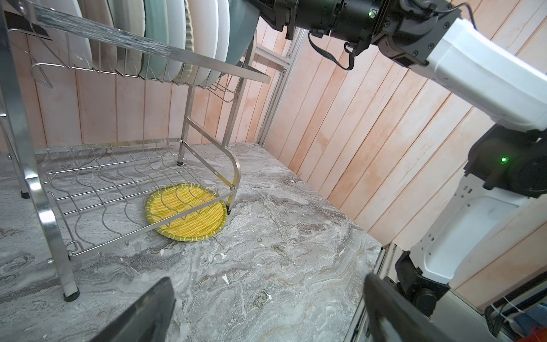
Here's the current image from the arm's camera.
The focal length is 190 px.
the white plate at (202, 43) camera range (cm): 25.7
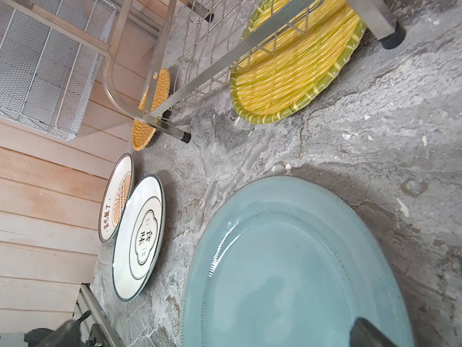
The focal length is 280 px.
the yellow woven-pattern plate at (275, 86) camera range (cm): 29.3
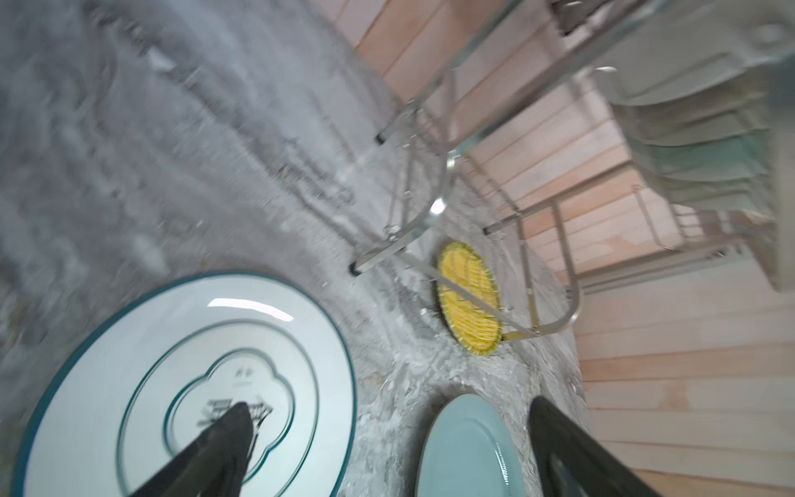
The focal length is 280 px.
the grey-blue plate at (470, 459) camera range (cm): 35.9
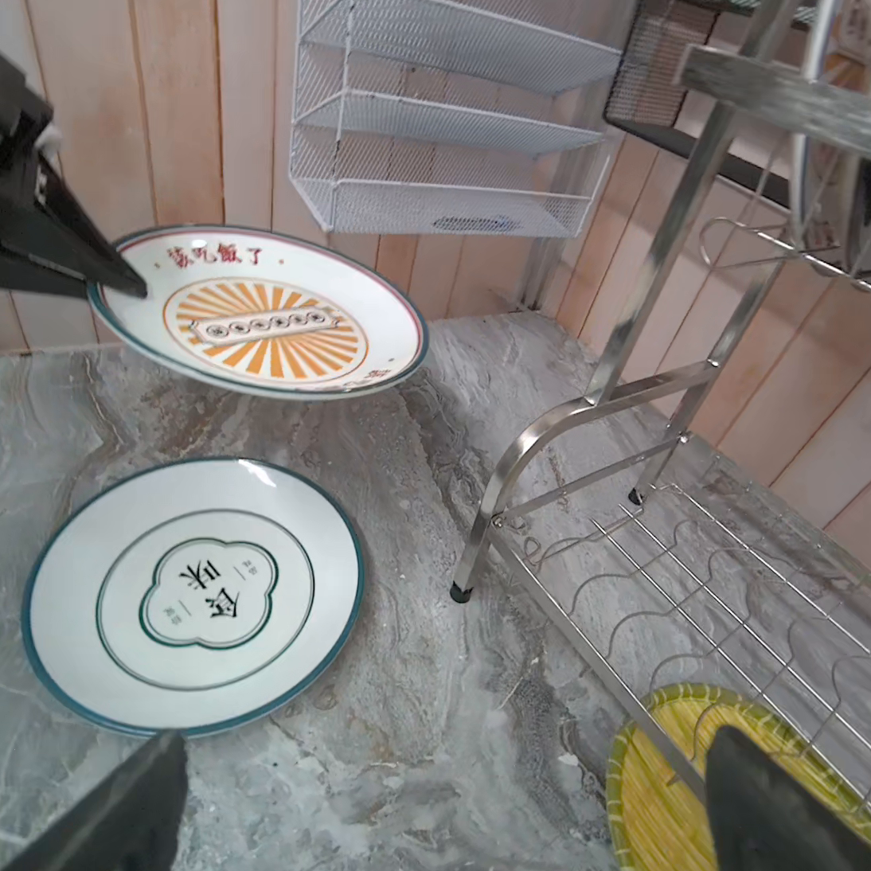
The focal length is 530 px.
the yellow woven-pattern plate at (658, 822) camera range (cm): 30.7
